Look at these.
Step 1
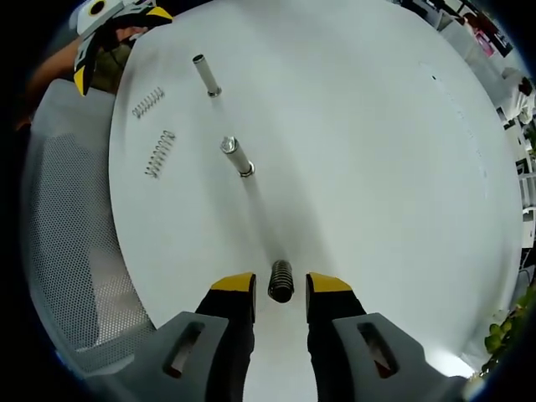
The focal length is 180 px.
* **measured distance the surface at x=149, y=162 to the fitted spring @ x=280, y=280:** 0.188 meters
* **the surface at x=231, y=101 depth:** 0.173 meters
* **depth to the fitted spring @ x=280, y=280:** 0.102 meters
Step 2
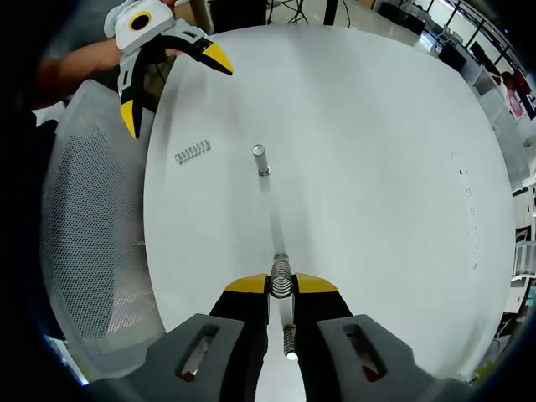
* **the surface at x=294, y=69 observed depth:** 0.263 meters
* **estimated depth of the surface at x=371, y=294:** 0.179 meters
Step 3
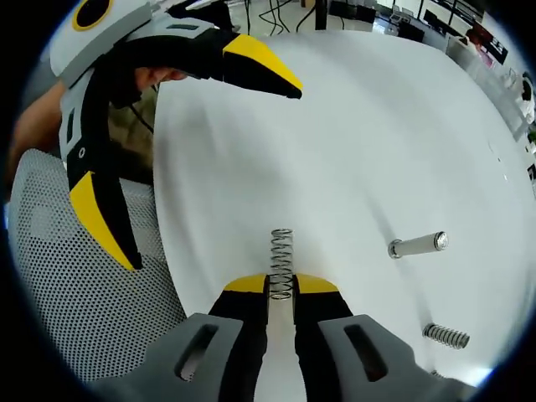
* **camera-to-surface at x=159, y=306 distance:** 0.123 meters
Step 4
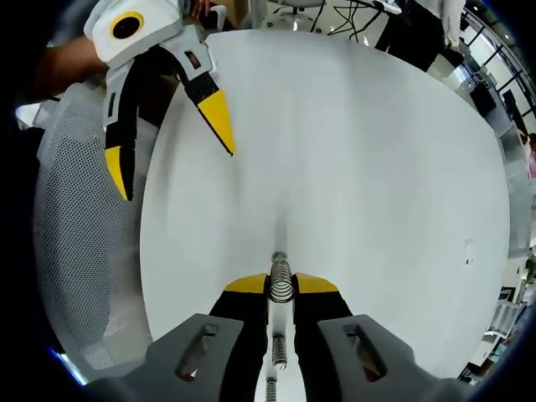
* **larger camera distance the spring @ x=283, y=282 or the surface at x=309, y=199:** the surface at x=309, y=199
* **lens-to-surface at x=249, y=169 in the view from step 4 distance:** 0.197 meters
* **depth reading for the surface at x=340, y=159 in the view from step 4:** 0.201 meters
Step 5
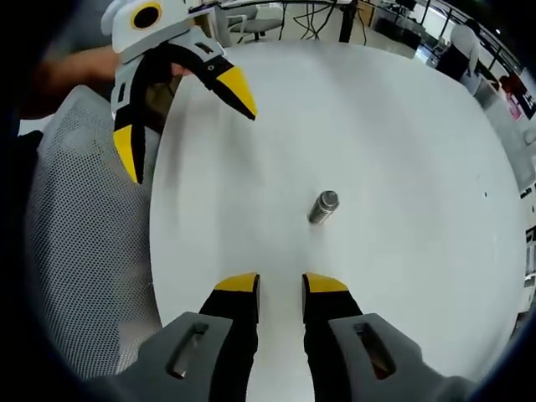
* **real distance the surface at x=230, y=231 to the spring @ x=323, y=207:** 0.094 meters
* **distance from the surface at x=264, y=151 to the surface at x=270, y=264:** 0.121 meters
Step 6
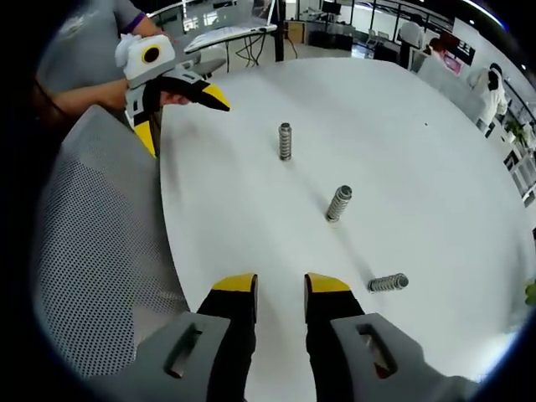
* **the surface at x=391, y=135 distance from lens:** 0.276 meters
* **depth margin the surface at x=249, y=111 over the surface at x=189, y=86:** 0.145 meters
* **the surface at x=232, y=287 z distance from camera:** 0.088 meters
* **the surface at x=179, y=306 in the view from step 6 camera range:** 0.163 meters
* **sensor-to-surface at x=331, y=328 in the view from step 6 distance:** 0.052 meters
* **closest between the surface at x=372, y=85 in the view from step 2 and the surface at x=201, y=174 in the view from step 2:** the surface at x=201, y=174 in the view from step 2
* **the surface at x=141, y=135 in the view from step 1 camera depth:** 0.173 meters
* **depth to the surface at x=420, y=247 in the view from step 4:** 0.181 meters
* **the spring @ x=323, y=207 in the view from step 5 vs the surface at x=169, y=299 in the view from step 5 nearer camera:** the spring @ x=323, y=207 in the view from step 5
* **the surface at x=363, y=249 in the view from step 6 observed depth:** 0.175 meters
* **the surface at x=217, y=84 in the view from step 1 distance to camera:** 0.178 meters
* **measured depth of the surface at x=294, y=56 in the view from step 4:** 0.236 meters
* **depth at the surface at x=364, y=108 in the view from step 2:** 0.240 meters
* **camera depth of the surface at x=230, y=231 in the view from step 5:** 0.166 meters
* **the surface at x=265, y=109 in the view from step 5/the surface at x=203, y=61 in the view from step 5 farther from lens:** the surface at x=265, y=109 in the view from step 5
